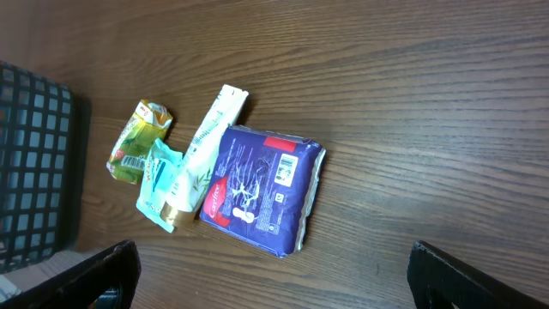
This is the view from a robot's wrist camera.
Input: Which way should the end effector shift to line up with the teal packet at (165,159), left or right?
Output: Left
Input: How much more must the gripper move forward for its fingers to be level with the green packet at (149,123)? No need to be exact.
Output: 0.34 metres
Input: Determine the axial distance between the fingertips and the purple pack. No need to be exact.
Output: 0.19 metres
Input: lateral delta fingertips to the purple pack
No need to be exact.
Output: 0.01 metres left
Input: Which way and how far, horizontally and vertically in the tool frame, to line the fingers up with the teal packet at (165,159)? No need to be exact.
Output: 0.17 metres left / 0.12 metres down
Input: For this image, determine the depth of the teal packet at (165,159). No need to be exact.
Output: 0.43 metres
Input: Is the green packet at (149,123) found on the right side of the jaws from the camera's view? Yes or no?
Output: No
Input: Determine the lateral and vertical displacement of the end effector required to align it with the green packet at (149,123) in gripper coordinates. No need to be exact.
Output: 0.19 metres left / 0.07 metres down
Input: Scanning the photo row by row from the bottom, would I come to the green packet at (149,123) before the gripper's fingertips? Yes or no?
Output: No
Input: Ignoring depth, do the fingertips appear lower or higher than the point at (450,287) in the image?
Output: Higher
